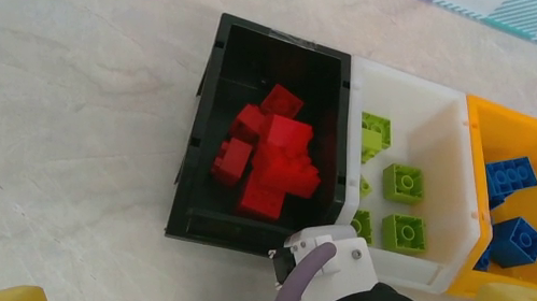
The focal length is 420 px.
the black bin at column 254, row 56 measured length = 18.2 cm
estimated width of the black bin at column 254, row 56 = 11.9 cm
